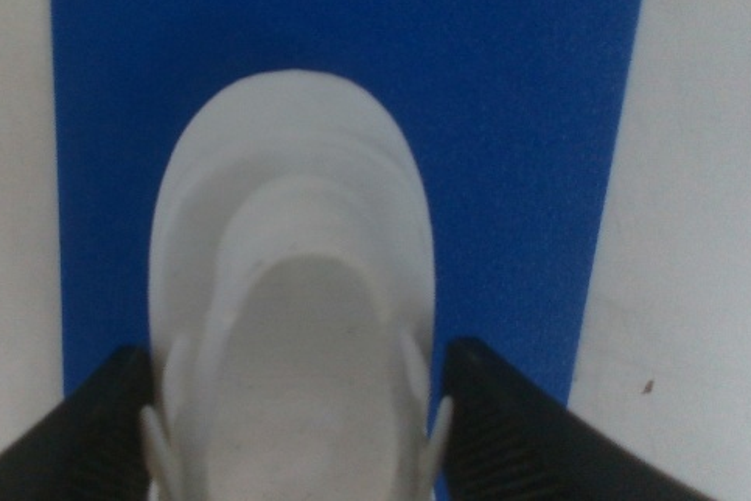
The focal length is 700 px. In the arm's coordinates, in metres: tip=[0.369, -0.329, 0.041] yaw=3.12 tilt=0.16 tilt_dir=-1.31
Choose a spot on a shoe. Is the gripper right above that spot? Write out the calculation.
Shoe: pixel (297, 252)
Spot straight below the gripper: (303, 393)
Gap right in the image ≈ 0.000 m
Gap up in the image ≈ 0.027 m
Image right, in the arm's axes = (cos(yaw), sin(yaw)) = (cos(3.12), sin(3.12)) = (-1.000, 0.022)
Image up, in the arm's axes = (-sin(yaw), cos(yaw)) = (-0.022, -1.000)
Move = gap right · image right + gap up · image up = 0.000 · (-1.000, 0.022) + 0.027 · (-0.022, -1.000) = (-0.001, -0.027) m
Goal = tip + move = (0.369, -0.329) + (-0.001, -0.027) = (0.368, -0.356) m
Length of the move = √((-0.001)² + (-0.027)²) = 0.027 m
Lined up (within 0.02 m)? 0.027 ≥ 0.02, so no
